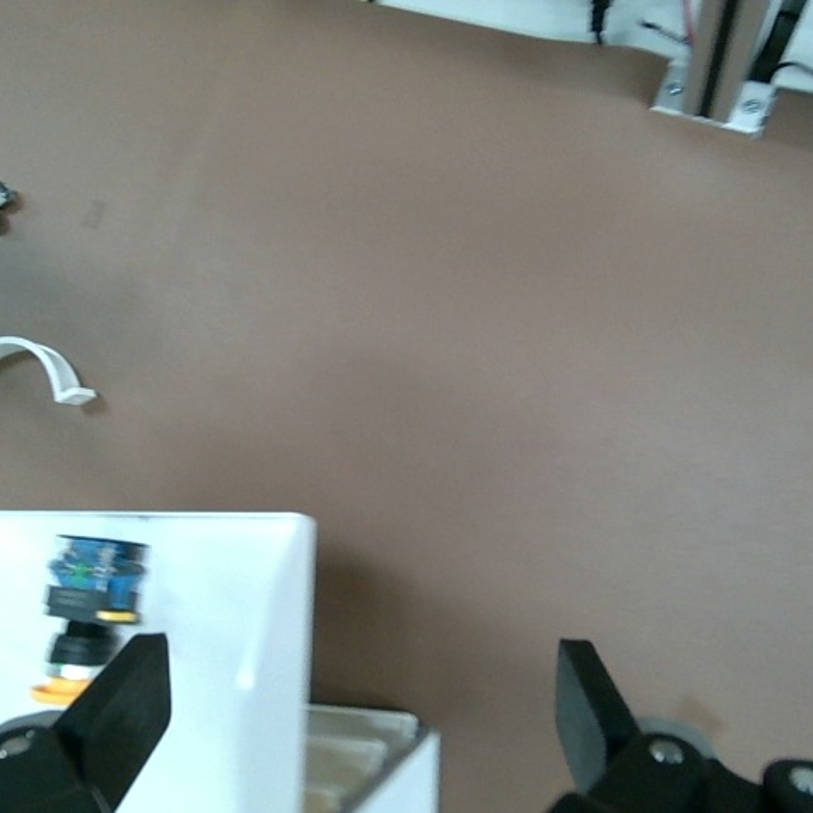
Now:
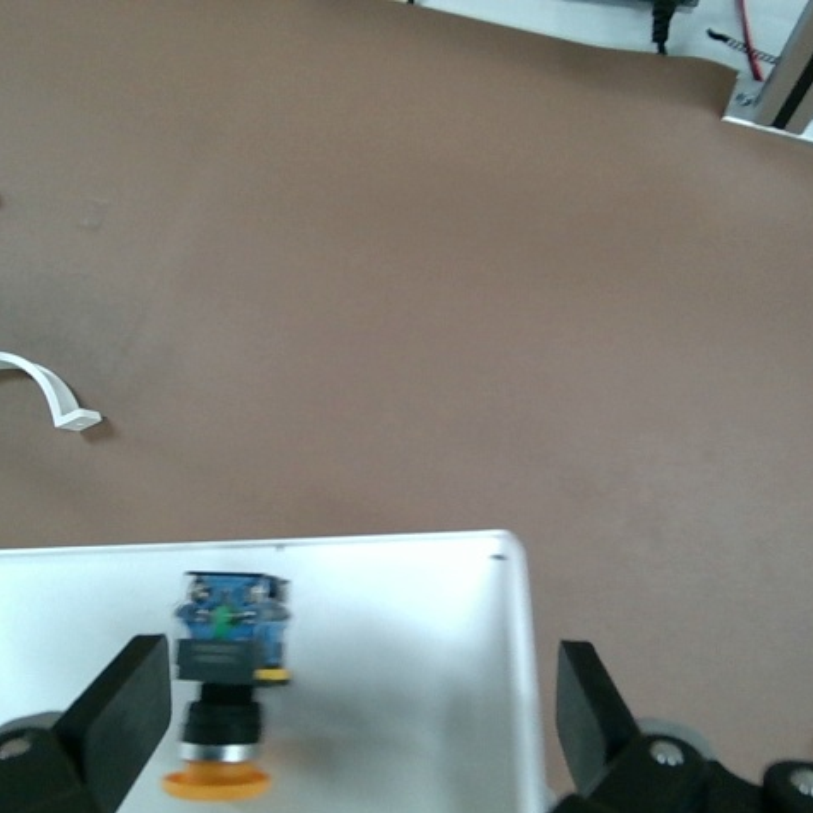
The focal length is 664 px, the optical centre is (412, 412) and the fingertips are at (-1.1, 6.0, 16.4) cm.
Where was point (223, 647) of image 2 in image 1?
[76, 593]
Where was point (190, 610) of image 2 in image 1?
[59, 564]
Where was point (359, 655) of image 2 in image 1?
[196, 605]
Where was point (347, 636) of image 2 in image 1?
[185, 590]
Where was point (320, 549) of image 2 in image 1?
[174, 521]
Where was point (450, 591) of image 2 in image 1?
[259, 562]
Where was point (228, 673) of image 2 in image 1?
[78, 613]
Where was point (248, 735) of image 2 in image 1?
[95, 660]
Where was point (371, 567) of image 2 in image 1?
[206, 538]
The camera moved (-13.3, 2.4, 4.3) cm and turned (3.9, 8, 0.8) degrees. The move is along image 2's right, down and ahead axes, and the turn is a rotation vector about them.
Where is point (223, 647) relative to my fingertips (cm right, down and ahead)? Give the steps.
Same point in image 1: (76, 593)
Lens distortion: small
Without the rotation = (76, 593) rotated by (-3.9, -8, -0.8) degrees = (-57, 667)
Parallax in x = -57 − 223 = -280 px
Pixels from centre = -57 − 412 = -469 px
Depth = (focal length × move right − pixels from centre × move ahead) / parallax = (664 × (-13.3) − (-469) × 4.3) / (-280) = (-8831.2 − (-2016.7)) / (-280) = -6814.5 / (-280) = 24.3 cm
Right of the camera = (x − centre x) × depth / focal length = (223 − 412) × 24.3 / 664 = -6.9 cm
Down from the camera = (y − centre y) × depth / focal length = (647 − 412) × 24.3 / 664 = 8.6 cm
From the fingertips = (right, down, depth) − fingertips = (-6.9, 8.6, 24.3) − (-1.1, 6.0, 16.4) = (-5.8, 2.6, 7.9) cm
Would closing now pinch that exact spot? no
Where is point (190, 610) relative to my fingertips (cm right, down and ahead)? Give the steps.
Same point in image 1: (59, 564)
Lens distortion: small
Without the rotation = (59, 564) rotated by (-3.9, -8, -0.8) degrees = (-76, 635)
Parallax in x = -76 − 190 = -266 px
Pixels from centre = -76 − 412 = -488 px
Depth = (focal length × move right − pixels from centre × move ahead) / parallax = (664 × (-13.3) − (-488) × 4.3) / (-266) = (-8831.2 − (-2098.4)) / (-266) = -6732.8 / (-266) = 25.3 cm
Right of the camera = (x − centre x) × depth / focal length = (190 − 412) × 25.3 / 664 = -8.5 cm
Down from the camera = (y − centre y) × depth / focal length = (610 − 412) × 25.3 / 664 = 7.5 cm
From the fingertips = (right, down, depth) − fingertips = (-8.5, 7.5, 25.3) − (-1.1, 6.0, 16.4) = (-7.4, 1.5, 8.9) cm
Would closing now pinch that exact spot? no
